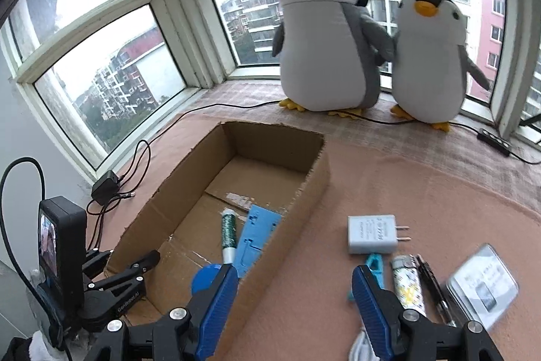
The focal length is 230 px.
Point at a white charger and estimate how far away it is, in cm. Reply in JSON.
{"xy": [368, 233], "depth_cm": 21.1}
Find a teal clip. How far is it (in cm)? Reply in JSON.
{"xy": [374, 262], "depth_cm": 20.9}
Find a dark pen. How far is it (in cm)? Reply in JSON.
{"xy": [426, 274], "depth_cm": 18.3}
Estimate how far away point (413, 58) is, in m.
0.239
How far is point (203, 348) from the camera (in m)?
0.061
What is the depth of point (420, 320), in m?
0.068
